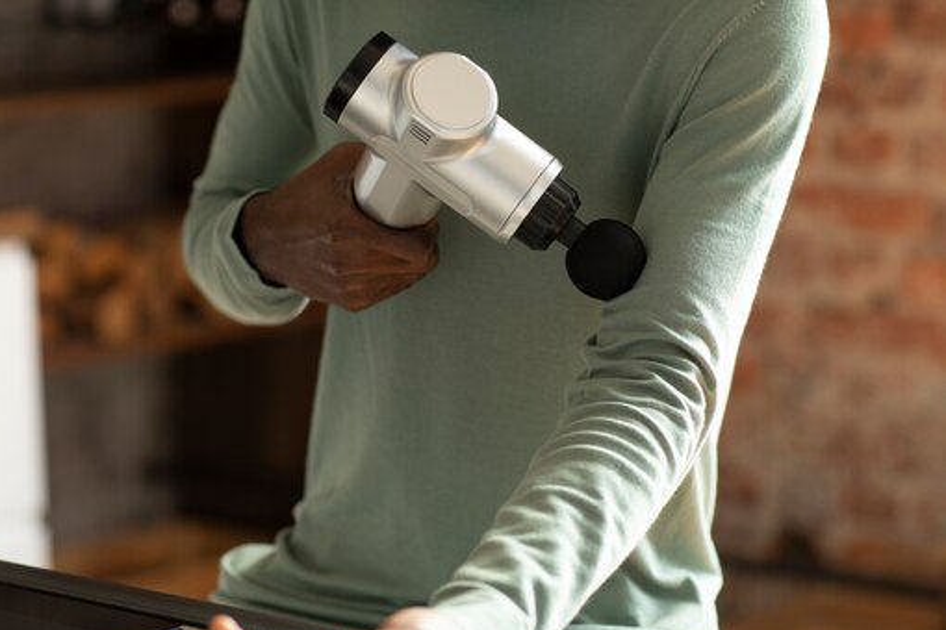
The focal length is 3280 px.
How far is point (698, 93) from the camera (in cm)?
215.9
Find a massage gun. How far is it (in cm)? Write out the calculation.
Pixel: (466, 163)
Endpoints: (344, 75), (637, 278)
Apparent size = √((637 − 344)² + (278 − 75)²) = 356 px
Physical size ≈ 22.0 cm
Depth = focal length × physical size / apparent size = 3280 × 22.0 / 356 = 202.7 cm
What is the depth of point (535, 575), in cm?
189.6
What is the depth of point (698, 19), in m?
2.172
